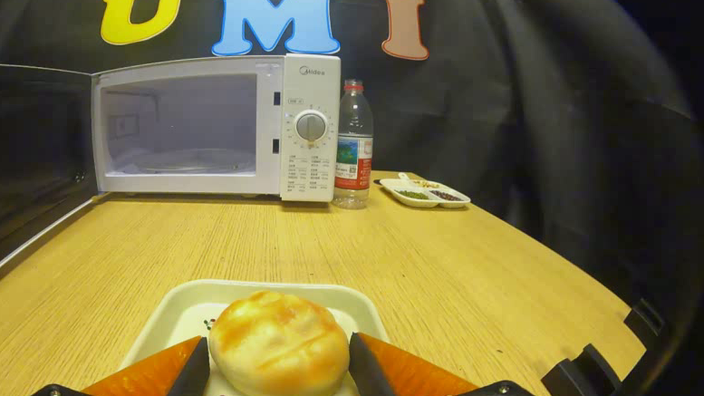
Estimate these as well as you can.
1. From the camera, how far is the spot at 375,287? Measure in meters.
The depth is 0.258 m.
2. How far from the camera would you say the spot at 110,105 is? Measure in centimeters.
It's roughly 34.1 cm from the lens.
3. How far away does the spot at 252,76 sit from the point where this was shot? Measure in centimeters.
I'd say 37.2 cm.
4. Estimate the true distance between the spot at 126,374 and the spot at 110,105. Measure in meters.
roughly 0.479 m
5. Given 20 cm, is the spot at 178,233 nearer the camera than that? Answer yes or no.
no
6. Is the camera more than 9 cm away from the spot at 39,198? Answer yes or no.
yes
